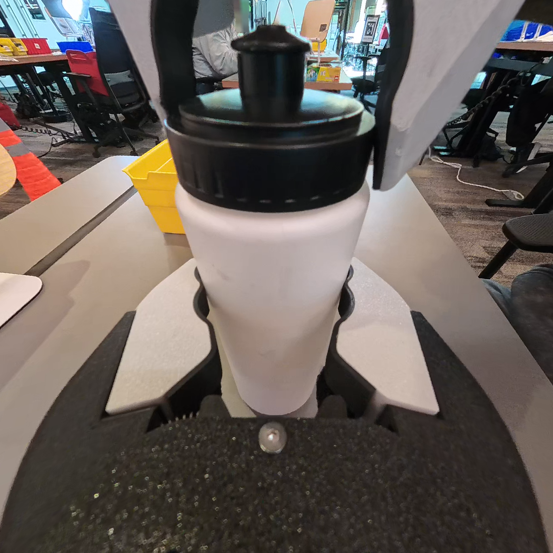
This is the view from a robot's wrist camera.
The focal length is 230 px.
From the camera, how far is point (442, 188)?
[A] 38.7 inches
[B] 76.6 inches
[C] 54.5 inches
=> [B]
Point (381, 139) vs point (483, 109), which is nearer the lens?
[A] point (381, 139)
[B] point (483, 109)
=> [A]
Along the viewing direction, how far away is point (88, 193)?
[A] 36.8 inches
[B] 18.5 inches
[C] 73.4 inches
[D] 9.3 inches
=> [B]
Give me the depth of point (357, 83).
[A] 267.1 inches
[B] 130.8 inches
=> [B]
At what distance from the camera does point (380, 254) appear?
[A] 7.6 inches
[B] 2.5 inches
[C] 13.3 inches
[D] 4.3 inches
=> [C]
From this vantage point, how far off is point (304, 328)?
[A] 3.9 inches
[B] 5.6 inches
=> [A]
Using depth, how far is point (304, 328) from point (380, 254)?
[A] 6.2 inches
[B] 11.1 inches
=> [B]
Length of the straight line joining point (88, 193) and point (483, 109)?
[A] 80.3 inches
[B] 129.8 inches
=> [B]
